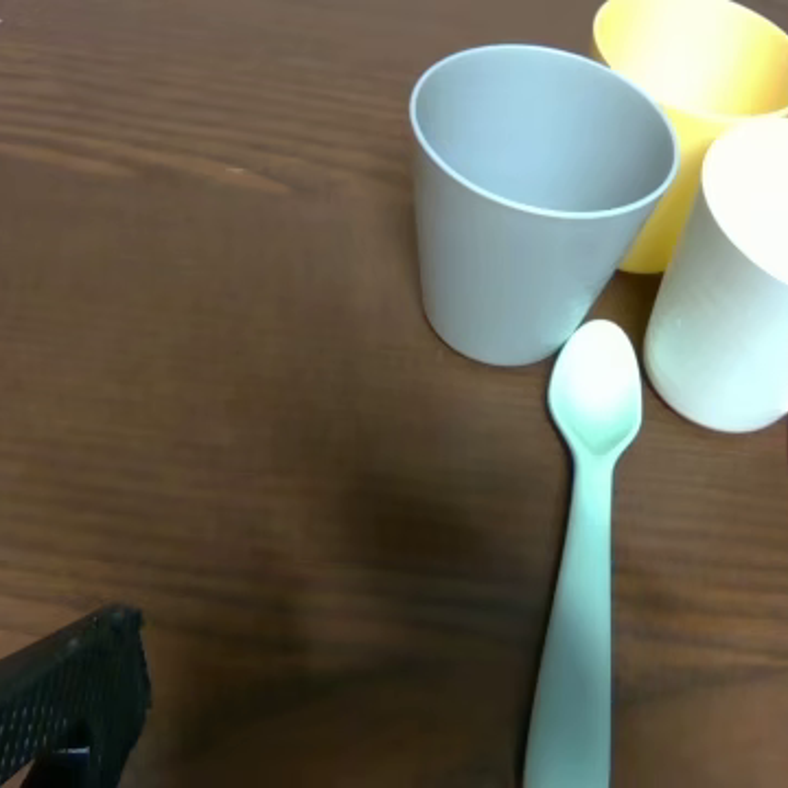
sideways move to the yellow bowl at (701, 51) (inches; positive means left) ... -3.3
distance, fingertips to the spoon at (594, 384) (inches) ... 6.3
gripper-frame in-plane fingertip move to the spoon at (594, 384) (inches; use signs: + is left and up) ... -1.6, -1.3
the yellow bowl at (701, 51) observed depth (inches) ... 10.4
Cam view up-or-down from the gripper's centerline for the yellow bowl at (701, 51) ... up
